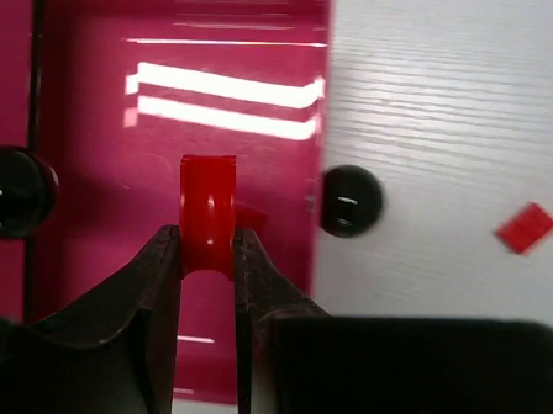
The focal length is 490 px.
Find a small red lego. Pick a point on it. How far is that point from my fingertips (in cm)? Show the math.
Where the fingertips would meet: at (209, 239), depth ≈ 14.9 cm
Small red lego: at (533, 223), depth ≈ 24.3 cm
Forward = object depth − fingertip depth = 24.3 − 14.9 = 9.4 cm
Right of the fingertips ≈ 16.1 cm
Down from the fingertips ≈ 0.3 cm
Total distance = √(forward² + right² + down²) = √(9.4² + 16.1² + 0.3²) = 18.6 cm
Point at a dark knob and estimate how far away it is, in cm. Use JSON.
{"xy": [6, 186], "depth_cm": 14.5}
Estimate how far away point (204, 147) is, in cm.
22.1
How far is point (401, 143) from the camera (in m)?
0.27
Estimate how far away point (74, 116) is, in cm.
22.8
